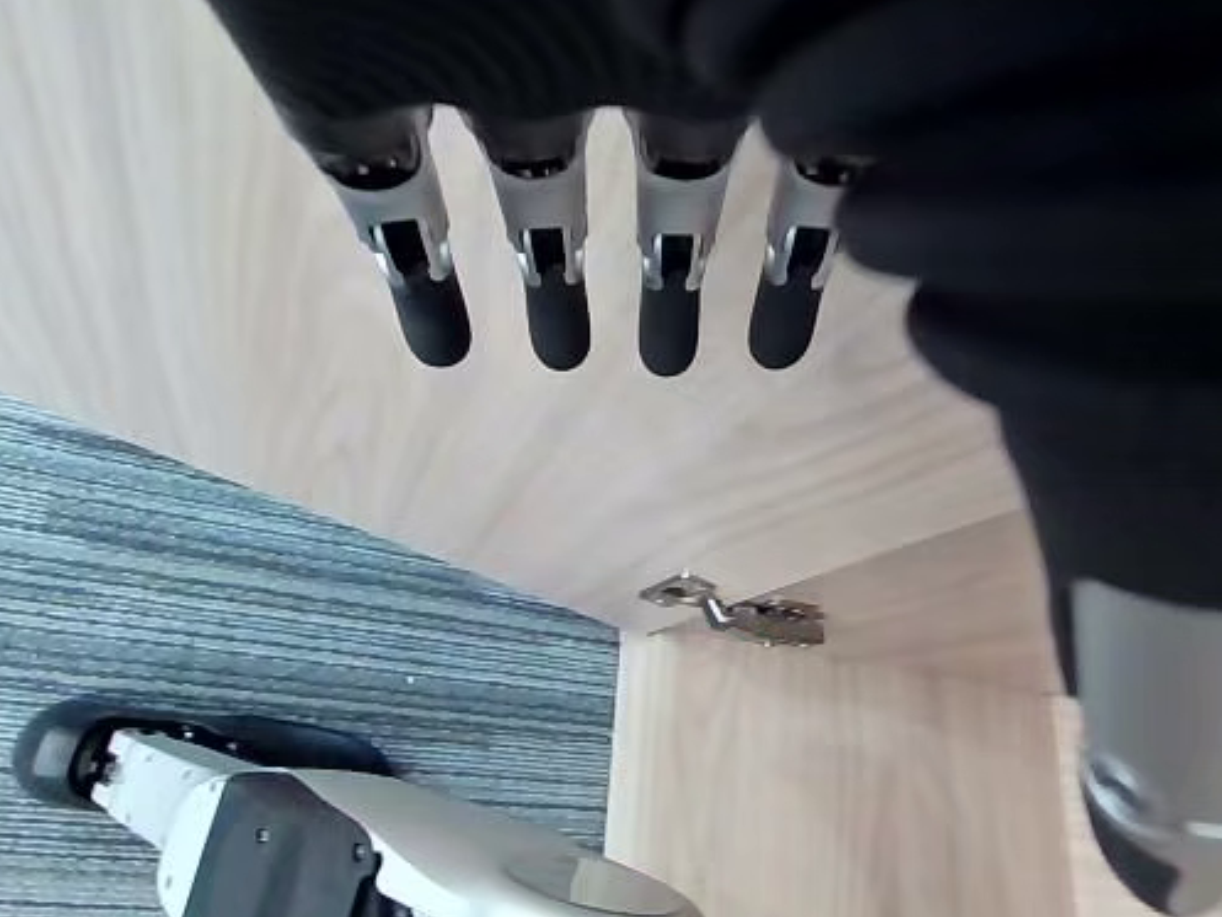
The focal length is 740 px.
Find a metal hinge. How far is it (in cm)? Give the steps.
Position in the image: (770, 623)
Endpoints: (644, 588), (823, 633)
Size in the image = sqrt((823 - 644)^2 + (633 - 588)^2) = 185 px
Real size ≈ 10.6 cm
Depth = focal length * real size / size in the image = 740 * 10.6 / 185 = 42.4 cm
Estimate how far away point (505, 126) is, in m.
0.089
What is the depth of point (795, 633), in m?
0.421
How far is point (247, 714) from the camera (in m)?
0.460
